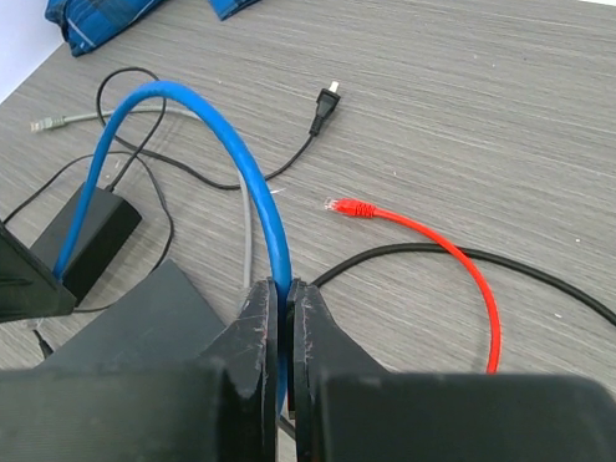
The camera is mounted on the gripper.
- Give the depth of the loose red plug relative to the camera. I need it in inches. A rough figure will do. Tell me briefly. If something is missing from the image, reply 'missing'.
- Somewhere near 16 inches.
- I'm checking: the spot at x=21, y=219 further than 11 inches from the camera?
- yes
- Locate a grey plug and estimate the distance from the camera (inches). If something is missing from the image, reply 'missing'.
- x=50, y=125, 22 inches
